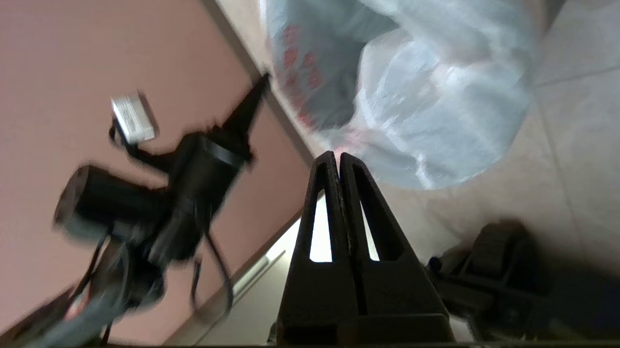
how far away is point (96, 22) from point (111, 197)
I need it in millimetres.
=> 601 mm
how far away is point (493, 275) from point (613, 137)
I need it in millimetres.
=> 270 mm
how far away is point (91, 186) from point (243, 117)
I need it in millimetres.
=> 146 mm
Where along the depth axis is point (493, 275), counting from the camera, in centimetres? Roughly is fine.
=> 53 cm
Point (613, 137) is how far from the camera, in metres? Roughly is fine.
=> 0.41 m
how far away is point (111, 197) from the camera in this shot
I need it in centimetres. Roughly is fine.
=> 28 cm
